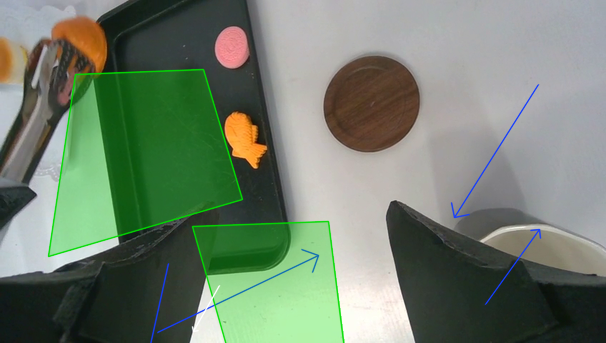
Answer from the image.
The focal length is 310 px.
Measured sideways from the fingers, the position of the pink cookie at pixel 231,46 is 0.079 m left.
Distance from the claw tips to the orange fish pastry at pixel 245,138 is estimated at 0.195 m.
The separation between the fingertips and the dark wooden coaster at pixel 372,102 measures 0.172 m.
